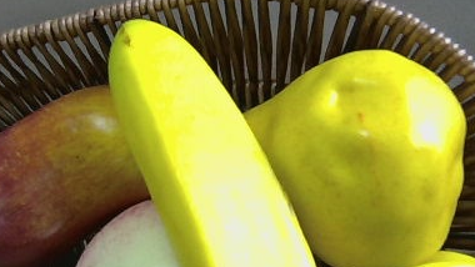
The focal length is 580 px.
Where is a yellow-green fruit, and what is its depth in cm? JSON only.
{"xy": [361, 137], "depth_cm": 17.1}
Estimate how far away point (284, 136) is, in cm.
18.5
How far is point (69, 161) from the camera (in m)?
0.220
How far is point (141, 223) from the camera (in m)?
0.202
